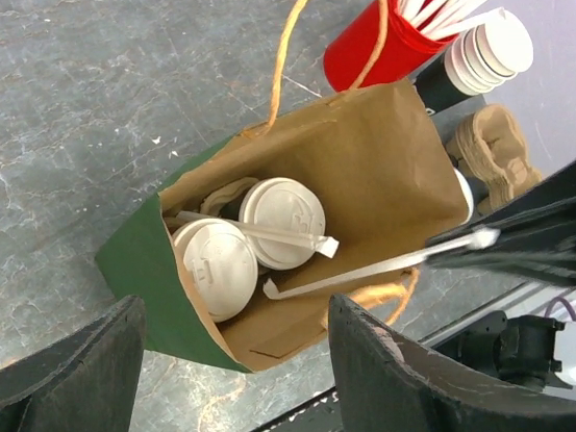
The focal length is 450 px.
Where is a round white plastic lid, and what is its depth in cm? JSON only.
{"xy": [504, 36], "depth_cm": 56.7}
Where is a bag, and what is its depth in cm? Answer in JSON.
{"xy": [354, 145], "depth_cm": 38.5}
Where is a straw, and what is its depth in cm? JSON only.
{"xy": [482, 236], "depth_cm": 23.8}
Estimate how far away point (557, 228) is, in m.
0.211
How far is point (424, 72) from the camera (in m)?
0.663
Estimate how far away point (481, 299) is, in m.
0.689
